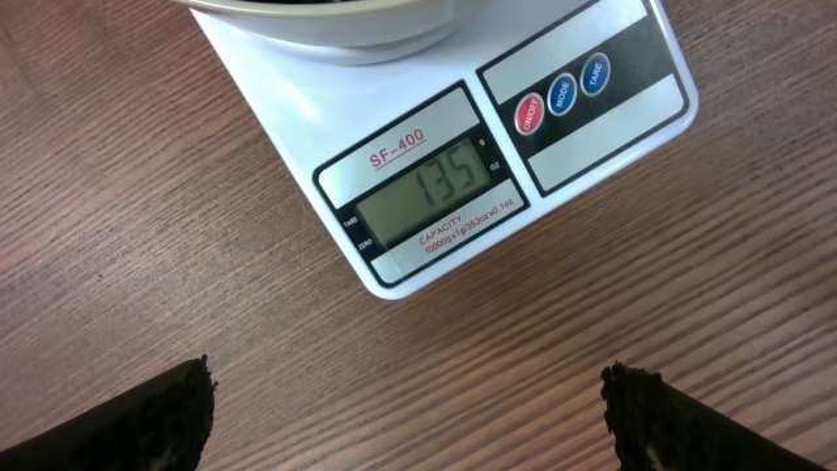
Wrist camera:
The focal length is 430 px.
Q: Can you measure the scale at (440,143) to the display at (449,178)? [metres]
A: Approximately 0.014 metres.
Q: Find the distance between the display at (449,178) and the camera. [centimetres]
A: Looks like 16.4 centimetres.
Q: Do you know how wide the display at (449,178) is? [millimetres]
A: Around 20 millimetres, I'd say.
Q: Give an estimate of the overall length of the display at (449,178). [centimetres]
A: Roughly 5.0 centimetres at its longest.
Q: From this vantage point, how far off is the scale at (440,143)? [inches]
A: Depth: 6.3 inches.
